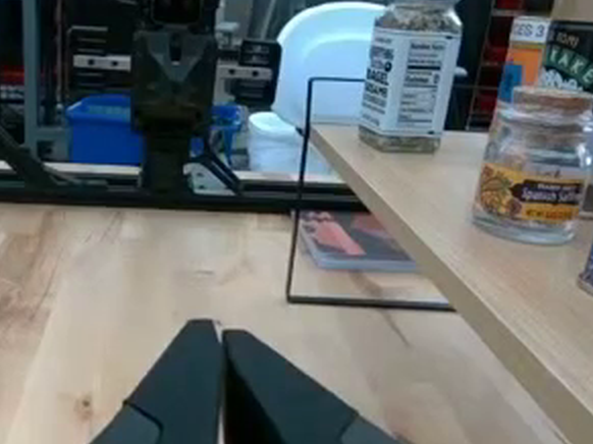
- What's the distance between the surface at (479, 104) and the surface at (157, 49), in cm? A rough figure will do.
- roughly 462 cm
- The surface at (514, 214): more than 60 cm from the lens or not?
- nope
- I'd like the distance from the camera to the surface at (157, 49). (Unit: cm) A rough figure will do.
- roughly 54 cm
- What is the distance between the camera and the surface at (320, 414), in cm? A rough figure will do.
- roughly 8 cm
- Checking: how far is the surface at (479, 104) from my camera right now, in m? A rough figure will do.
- roughly 4.91 m
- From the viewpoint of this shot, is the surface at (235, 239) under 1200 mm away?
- yep
